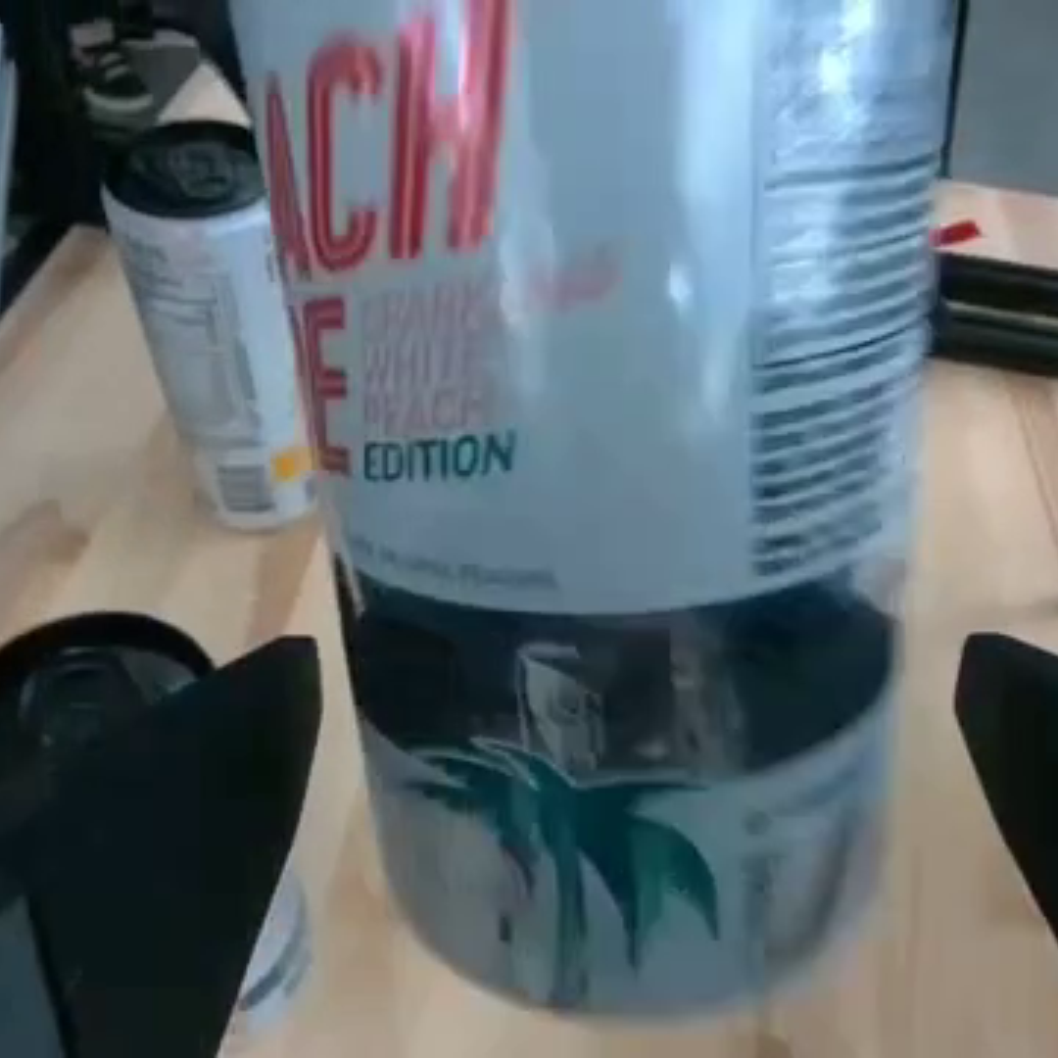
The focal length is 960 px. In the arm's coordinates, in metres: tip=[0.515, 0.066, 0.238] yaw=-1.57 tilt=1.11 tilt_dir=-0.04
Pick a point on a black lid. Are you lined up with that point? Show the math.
Black lid: pixel (186, 171)
Going straight down, the gripper lands: below the picture
Offset right in the picture ≈ -0.128 m
Offset up in the picture ≈ 0.224 m
Picture right, in the arm's axes = (cos(yaw), sin(yaw)) = (cos(-1.57), sin(-1.57)) = (0.001, -1.000)
Picture up, in the arm's axes = (-sin(yaw), cos(yaw)) = (1.000, 0.001)
Move = offset right × picture right + offset up × picture up = -0.128 × (0.001, -1.000) + 0.224 × (1.000, 0.001) = (0.224, 0.128) m
New position = tip + move = (0.515, 0.066) + (0.224, 0.128) = (0.739, 0.194) m
Distance to move = √(0.224² + 0.128²) = 0.258 m
Lined up (within 0.02 m)? 0.258 ≥ 0.02, so no
